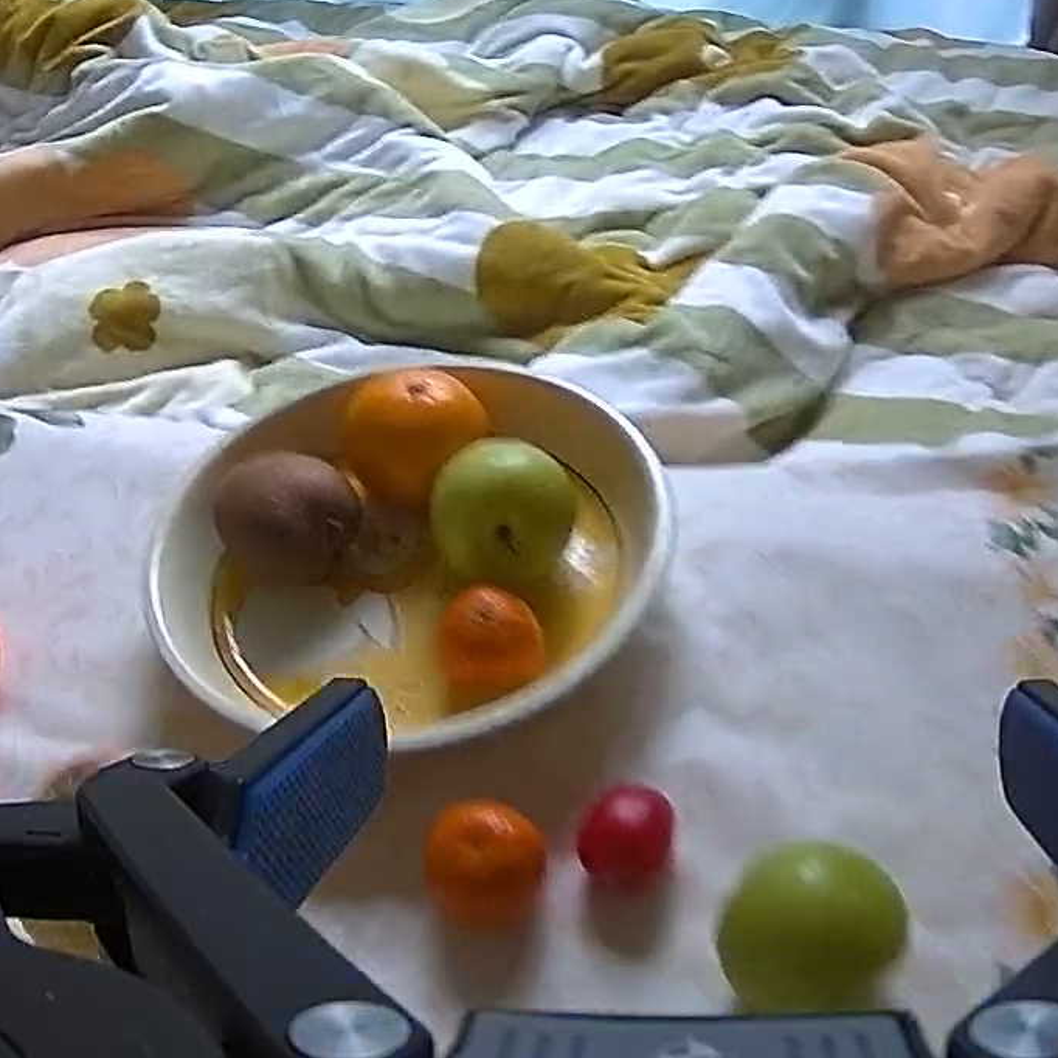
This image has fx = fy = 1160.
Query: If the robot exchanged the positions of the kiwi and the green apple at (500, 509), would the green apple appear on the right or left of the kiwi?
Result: Left.
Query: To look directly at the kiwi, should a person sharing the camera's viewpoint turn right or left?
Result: Left.
